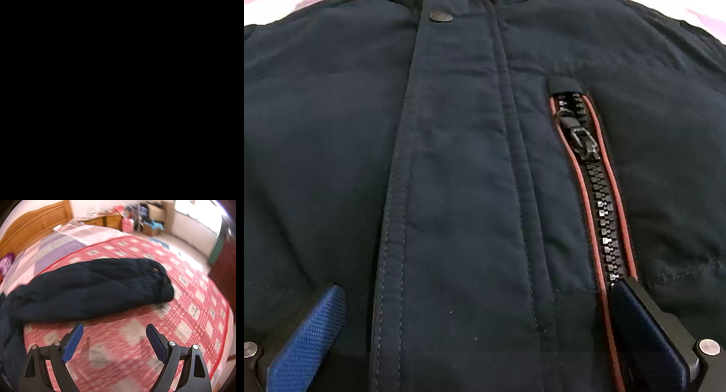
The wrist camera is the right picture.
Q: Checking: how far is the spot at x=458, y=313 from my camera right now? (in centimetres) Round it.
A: 9 centimetres
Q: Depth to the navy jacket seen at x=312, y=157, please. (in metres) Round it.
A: 0.11 metres
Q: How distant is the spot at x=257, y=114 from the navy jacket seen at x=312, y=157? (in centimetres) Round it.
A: 6 centimetres
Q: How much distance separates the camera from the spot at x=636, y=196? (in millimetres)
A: 116 millimetres
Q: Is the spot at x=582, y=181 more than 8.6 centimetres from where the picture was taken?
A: yes
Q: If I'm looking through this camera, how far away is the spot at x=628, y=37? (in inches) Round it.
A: 7 inches
